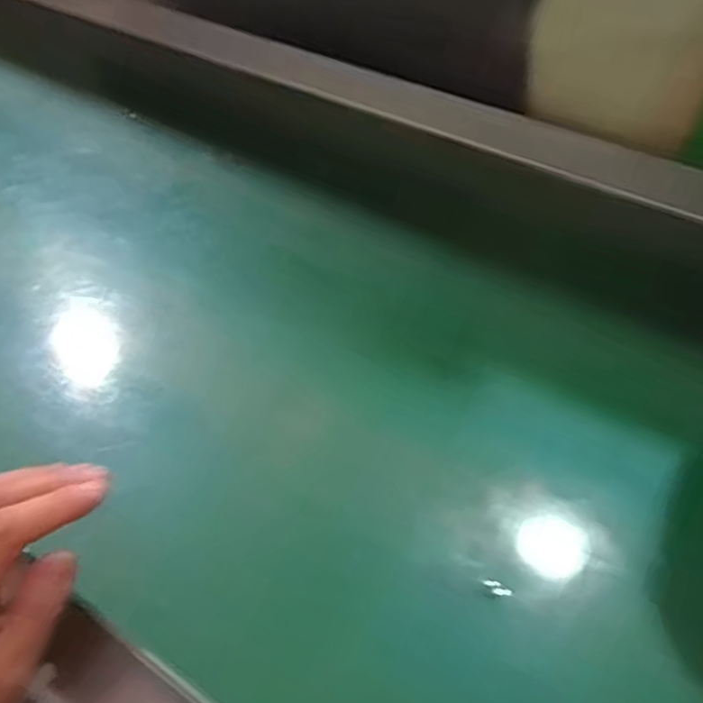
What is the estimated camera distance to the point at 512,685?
46.5 cm

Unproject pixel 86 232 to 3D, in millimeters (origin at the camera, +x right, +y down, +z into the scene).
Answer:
(-235, -104, 555)

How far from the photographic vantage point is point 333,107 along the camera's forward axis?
760 millimetres

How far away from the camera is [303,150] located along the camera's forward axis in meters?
0.766

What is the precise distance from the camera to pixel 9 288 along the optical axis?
0.492m

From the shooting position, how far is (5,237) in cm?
52.9

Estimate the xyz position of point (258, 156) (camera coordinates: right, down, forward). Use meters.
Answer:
(-0.111, -0.221, 0.745)

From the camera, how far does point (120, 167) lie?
65.2 cm

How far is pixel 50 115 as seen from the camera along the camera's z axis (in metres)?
0.694

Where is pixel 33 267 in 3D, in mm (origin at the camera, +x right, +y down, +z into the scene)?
(-262, -69, 510)

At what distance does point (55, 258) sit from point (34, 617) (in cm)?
34.5

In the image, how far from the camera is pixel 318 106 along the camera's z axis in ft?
2.508

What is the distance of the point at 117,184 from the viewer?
2.072ft
